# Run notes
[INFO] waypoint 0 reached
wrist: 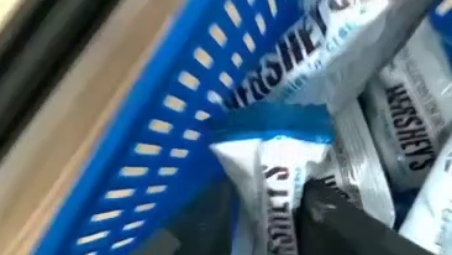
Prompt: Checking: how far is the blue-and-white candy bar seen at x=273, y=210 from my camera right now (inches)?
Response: 4 in

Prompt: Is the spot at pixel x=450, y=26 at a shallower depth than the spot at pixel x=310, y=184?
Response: no

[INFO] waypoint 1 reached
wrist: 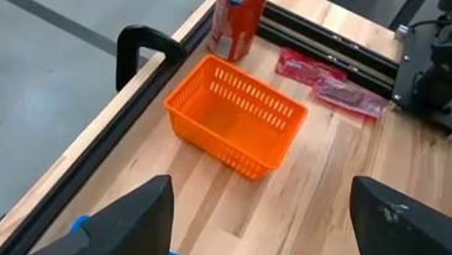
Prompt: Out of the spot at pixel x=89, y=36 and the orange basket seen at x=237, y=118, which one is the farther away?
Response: the spot at pixel x=89, y=36

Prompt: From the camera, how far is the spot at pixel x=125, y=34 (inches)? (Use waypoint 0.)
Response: 6 in

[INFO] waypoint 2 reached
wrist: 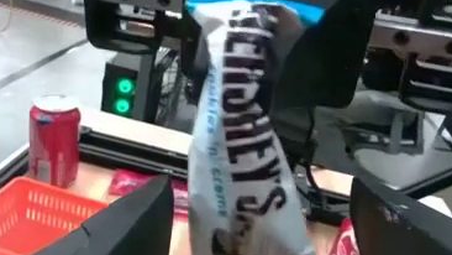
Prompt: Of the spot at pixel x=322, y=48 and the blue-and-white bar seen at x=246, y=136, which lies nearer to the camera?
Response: the blue-and-white bar seen at x=246, y=136

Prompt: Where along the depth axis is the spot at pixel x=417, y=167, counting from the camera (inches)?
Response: 115 in

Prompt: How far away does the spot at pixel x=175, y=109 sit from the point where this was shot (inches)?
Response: 109 in

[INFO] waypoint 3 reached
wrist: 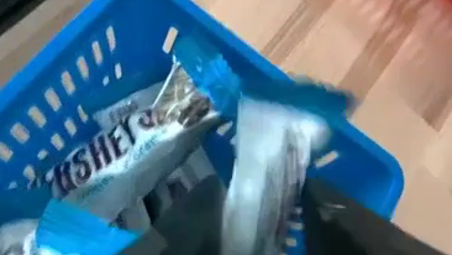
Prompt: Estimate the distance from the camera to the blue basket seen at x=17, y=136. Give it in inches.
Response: 5 in

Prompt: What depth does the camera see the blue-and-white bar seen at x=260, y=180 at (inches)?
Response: 4 in

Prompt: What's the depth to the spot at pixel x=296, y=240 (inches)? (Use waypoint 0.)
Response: 4 in

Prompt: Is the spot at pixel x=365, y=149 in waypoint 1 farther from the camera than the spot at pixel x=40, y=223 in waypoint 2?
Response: yes

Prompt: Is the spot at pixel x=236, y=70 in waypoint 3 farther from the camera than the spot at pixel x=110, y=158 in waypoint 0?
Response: yes

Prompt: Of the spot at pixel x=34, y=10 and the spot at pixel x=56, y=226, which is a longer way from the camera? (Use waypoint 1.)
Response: the spot at pixel x=34, y=10

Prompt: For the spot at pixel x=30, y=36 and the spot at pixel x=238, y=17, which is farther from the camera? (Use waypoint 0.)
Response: the spot at pixel x=30, y=36

